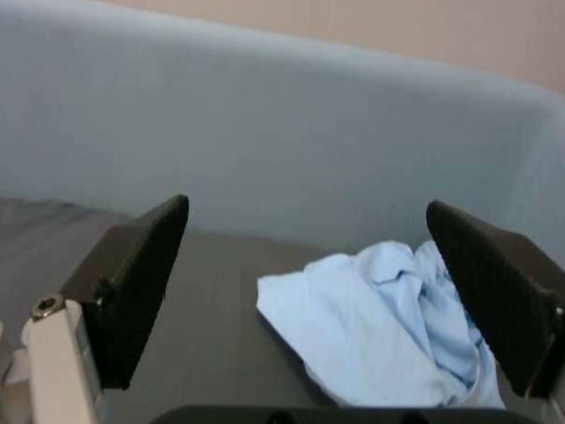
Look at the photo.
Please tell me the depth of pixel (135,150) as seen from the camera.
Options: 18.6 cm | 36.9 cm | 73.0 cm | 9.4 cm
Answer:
73.0 cm
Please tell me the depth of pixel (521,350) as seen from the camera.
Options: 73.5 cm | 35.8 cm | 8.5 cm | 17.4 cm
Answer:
8.5 cm
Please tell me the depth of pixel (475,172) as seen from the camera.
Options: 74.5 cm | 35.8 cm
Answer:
74.5 cm
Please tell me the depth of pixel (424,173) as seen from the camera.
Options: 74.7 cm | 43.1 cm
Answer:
74.7 cm
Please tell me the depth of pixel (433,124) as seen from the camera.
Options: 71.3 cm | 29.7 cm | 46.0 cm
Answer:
71.3 cm
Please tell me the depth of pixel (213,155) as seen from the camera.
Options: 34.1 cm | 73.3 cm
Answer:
73.3 cm
